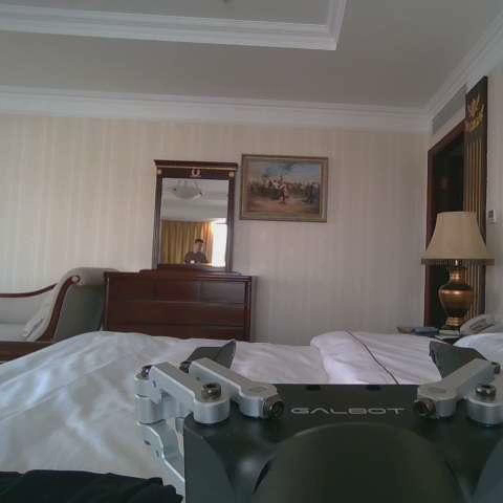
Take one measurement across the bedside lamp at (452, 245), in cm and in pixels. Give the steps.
Physical size: about 56.9 cm
Edges: (443, 213), (470, 303)
Size in pixels = sqrt((470 - 443)^2 + (303 - 213)^2) = 94 px
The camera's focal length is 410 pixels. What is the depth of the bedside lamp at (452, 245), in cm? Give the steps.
Depth = focal length * physical size / size in pixels = 410 * 56.9 / 94 = 248.2 cm
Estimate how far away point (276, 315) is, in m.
3.704
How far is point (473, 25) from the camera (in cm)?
255.3
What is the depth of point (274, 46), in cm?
284.1
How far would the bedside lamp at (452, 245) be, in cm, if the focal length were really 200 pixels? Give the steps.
Depth = focal length * physical size / size in pixels = 200 * 56.9 / 94 = 121.1 cm
